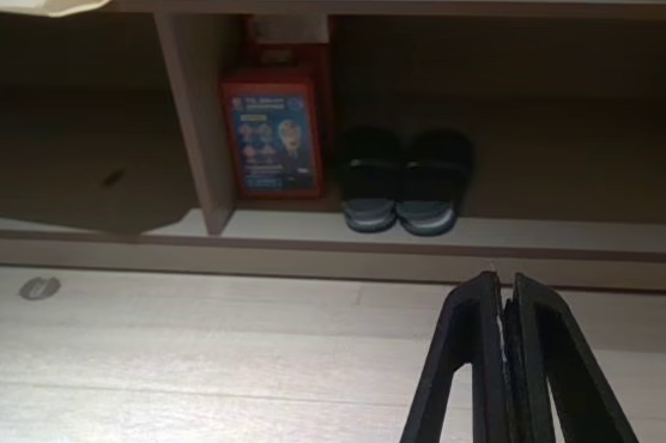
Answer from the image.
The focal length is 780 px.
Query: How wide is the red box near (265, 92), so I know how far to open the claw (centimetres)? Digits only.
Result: 14
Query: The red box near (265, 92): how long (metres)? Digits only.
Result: 0.20
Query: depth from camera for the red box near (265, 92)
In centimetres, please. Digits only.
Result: 113
